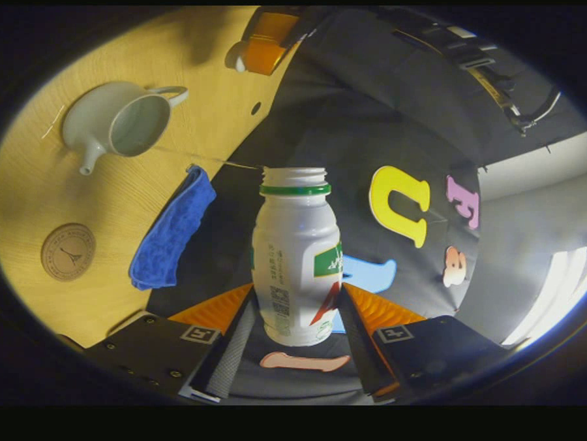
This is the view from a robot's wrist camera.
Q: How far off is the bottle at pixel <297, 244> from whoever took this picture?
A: about 4.2 inches
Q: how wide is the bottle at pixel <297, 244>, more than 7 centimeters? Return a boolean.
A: false
